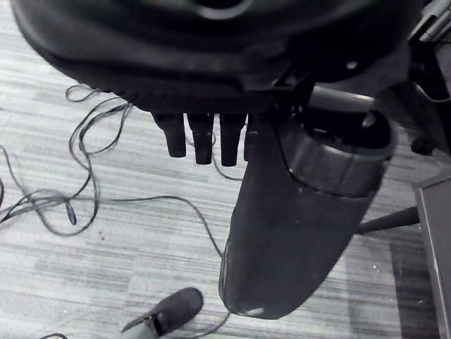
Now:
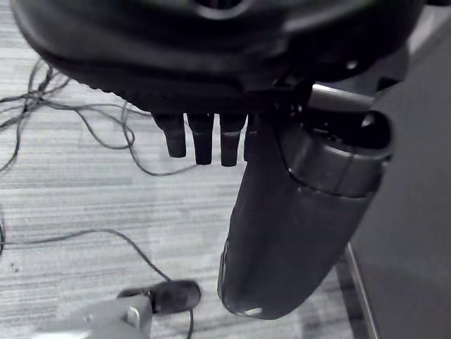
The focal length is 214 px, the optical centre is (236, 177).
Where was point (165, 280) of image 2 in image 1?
hidden
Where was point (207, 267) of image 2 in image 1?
hidden
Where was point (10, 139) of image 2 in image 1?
[115, 123]
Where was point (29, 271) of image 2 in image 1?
[113, 241]
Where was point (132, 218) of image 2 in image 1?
[203, 214]
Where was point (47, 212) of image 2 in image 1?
[135, 193]
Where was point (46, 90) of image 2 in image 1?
hidden
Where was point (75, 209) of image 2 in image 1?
[157, 195]
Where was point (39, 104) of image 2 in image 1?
hidden
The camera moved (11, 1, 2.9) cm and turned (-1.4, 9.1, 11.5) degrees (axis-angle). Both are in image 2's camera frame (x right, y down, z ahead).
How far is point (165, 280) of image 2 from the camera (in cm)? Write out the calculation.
In image 1: hidden, so can't triangulate
Depth ~ 55.3 cm
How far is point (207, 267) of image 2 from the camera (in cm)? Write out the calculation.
In image 1: hidden, so can't triangulate
Depth ~ 58.5 cm
